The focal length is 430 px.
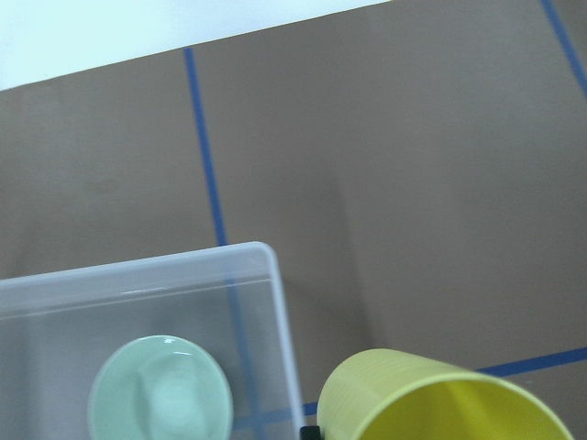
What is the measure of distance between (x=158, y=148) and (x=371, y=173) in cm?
22.7

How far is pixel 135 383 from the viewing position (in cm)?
39.8

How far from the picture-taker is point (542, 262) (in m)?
0.393

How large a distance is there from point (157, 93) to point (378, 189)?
265 millimetres

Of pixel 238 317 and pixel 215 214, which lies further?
pixel 215 214

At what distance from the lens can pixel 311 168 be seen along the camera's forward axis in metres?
0.436

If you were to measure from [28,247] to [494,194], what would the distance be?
18.63 inches

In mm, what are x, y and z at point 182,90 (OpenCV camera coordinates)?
(-124, -146, 472)

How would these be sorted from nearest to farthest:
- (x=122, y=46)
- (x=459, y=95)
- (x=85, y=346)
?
(x=85, y=346) → (x=459, y=95) → (x=122, y=46)

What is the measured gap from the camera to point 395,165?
16.90 inches

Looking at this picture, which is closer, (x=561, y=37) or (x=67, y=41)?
(x=561, y=37)

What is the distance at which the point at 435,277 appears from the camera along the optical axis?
1.306 feet

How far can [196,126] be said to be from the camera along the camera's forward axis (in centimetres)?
46.0

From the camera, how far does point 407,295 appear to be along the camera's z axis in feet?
1.300

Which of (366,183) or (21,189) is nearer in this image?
(366,183)

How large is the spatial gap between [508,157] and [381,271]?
171 millimetres

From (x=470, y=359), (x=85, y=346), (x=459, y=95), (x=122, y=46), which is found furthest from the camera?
(x=122, y=46)

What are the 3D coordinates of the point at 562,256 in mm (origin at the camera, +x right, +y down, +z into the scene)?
(248, 31, 393)

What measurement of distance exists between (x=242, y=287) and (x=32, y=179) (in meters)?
0.263

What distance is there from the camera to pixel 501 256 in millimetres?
398

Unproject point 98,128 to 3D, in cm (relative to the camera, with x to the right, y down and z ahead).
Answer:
(-21.5, -10.3, 46.9)

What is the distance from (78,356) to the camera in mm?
409

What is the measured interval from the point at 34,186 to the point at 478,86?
1.582 ft
